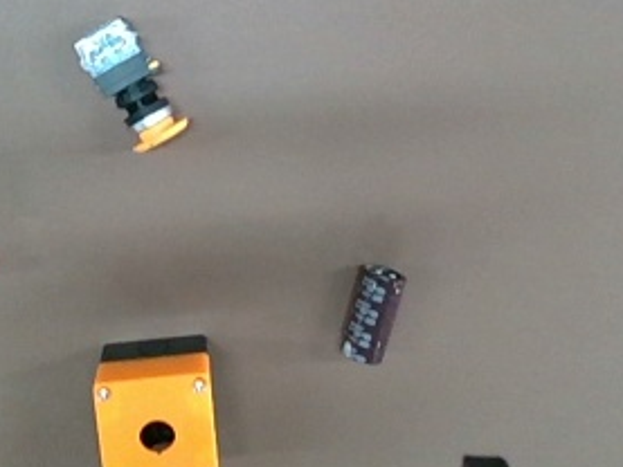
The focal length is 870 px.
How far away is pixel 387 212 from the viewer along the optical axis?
59.0cm

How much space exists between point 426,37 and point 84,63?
218mm

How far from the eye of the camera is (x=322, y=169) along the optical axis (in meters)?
0.575

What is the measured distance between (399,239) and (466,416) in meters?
0.145

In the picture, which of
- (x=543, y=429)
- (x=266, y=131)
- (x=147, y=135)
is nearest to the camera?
(x=147, y=135)

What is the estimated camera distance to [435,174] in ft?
1.927

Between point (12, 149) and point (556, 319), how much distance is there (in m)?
0.391

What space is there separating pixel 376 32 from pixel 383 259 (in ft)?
0.504

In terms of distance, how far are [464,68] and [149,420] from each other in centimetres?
30.1

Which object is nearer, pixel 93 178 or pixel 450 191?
pixel 93 178

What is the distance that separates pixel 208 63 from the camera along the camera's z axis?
54.5cm

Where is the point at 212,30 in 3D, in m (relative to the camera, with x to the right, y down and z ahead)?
(-0.063, -0.129, 0.539)

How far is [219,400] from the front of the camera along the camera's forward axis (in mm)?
613

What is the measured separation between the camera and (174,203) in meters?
0.568

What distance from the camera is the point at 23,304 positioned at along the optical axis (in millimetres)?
574

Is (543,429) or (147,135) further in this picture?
(543,429)

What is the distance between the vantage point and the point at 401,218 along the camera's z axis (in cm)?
59.3

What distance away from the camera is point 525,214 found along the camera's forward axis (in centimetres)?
60.5

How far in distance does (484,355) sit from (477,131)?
0.532 ft

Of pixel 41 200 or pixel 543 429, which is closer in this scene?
pixel 41 200

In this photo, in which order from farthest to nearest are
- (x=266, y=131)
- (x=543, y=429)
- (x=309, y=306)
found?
(x=543, y=429) > (x=309, y=306) > (x=266, y=131)

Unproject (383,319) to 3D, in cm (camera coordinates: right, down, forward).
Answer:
(4.7, 5.6, 58.5)

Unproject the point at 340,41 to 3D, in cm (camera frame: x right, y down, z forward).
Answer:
(1.8, -12.4, 55.3)
